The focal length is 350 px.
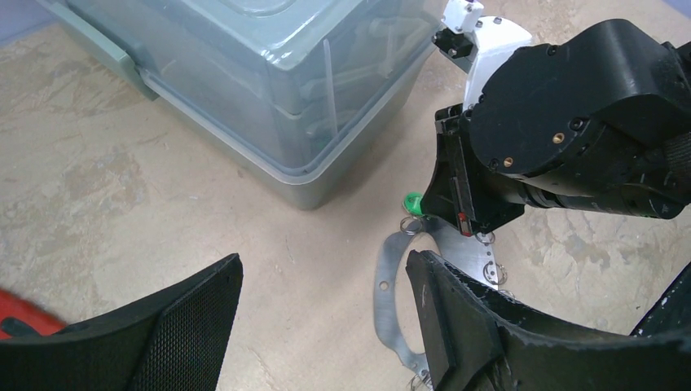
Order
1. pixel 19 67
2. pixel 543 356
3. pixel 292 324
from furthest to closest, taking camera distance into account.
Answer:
1. pixel 19 67
2. pixel 292 324
3. pixel 543 356

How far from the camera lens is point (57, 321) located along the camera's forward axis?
12.29 inches

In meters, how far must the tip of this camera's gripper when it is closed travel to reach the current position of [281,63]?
0.102

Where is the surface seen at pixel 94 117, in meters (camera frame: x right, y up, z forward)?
(-0.296, 0.093, 0.400)

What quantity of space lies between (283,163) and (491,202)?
0.505 ft

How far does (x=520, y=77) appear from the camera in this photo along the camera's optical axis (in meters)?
0.150

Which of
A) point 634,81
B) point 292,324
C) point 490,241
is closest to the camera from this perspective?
point 634,81

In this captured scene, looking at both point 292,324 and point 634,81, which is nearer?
point 634,81

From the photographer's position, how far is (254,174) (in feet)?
1.236

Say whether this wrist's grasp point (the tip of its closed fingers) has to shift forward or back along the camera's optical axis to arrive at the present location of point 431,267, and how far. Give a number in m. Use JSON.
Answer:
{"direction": "back", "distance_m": 0.023}

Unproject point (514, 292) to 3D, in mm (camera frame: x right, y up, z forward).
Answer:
(161, -93, 342)

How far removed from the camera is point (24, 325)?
11.84 inches

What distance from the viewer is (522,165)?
14.7cm

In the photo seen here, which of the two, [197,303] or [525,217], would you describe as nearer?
[197,303]

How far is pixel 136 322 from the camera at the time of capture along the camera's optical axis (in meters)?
0.072

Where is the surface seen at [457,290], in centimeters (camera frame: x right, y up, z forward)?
(3.1, -2.6, 10.0)

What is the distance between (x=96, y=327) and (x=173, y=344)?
1.9 cm

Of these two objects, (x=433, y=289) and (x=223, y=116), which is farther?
(x=223, y=116)

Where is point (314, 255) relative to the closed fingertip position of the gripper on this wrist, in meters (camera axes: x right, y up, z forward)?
(-0.029, -0.032, 0.201)

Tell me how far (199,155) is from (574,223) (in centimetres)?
41.4

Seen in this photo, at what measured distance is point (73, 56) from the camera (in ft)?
1.419

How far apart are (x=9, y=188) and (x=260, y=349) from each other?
317 millimetres

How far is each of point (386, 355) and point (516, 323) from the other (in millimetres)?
265

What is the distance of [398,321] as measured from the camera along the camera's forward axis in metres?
0.328

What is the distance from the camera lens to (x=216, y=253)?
1.135 ft

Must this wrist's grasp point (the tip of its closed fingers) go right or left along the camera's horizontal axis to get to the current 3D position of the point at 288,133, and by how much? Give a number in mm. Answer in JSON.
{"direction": "left", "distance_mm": 32}

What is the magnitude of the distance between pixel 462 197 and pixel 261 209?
0.206m
